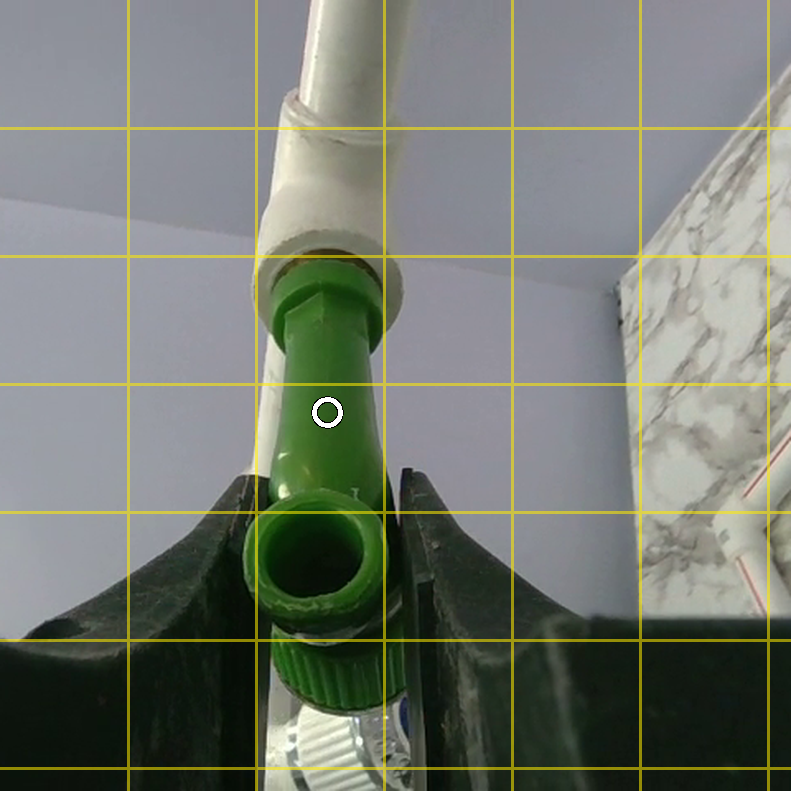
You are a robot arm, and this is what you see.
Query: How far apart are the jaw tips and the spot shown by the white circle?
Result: 2.0 cm
